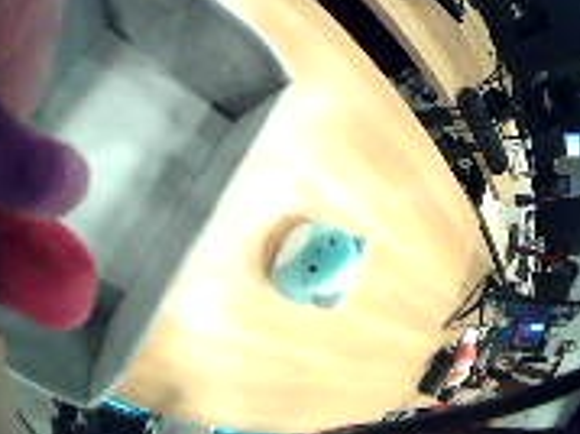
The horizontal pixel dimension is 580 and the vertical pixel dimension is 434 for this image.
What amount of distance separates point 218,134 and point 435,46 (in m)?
0.53

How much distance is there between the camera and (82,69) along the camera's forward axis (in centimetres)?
19.0

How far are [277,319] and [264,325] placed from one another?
0.075ft

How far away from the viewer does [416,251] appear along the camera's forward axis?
21.60 inches

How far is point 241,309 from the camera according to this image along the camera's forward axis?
36.5 centimetres

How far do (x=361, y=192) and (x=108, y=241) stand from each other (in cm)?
39.7

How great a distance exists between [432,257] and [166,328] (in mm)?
596

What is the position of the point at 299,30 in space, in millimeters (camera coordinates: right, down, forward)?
(23, -306, 327)

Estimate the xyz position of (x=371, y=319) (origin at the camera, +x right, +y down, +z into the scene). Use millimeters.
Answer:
(170, 221, 510)

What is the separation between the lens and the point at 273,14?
0.30 m

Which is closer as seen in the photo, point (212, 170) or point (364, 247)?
point (212, 170)

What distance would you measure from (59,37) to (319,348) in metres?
0.59

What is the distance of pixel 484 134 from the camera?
0.48 m

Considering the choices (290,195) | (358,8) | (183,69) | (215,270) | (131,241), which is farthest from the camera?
(358,8)

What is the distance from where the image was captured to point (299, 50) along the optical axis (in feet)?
1.09

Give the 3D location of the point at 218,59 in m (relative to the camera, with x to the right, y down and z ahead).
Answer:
(-0.066, -0.143, 0.187)

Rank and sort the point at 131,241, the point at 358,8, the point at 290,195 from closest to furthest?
the point at 131,241 → the point at 290,195 → the point at 358,8

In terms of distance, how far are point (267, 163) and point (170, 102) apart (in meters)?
0.16

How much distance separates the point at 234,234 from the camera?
0.34 meters

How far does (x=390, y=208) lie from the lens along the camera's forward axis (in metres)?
0.48

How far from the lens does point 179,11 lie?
140 millimetres

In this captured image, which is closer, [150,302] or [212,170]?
[150,302]

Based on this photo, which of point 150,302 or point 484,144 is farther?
point 484,144
